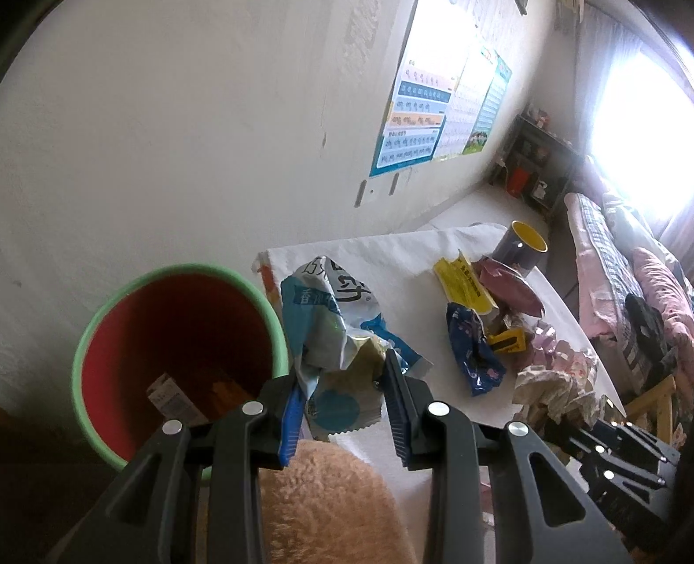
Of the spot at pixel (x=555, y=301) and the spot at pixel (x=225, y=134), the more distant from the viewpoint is the spot at pixel (x=555, y=301).
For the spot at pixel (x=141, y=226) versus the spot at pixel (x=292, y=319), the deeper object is the spot at pixel (x=141, y=226).
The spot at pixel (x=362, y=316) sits 0.106 m from the camera.
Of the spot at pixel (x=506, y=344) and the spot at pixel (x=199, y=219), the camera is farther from the spot at pixel (x=199, y=219).
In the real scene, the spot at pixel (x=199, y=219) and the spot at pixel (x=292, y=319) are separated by 0.381 m, point to point.
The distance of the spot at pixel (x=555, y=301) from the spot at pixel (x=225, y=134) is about 0.656 m.
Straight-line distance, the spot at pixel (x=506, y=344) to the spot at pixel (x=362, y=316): 0.263 m.
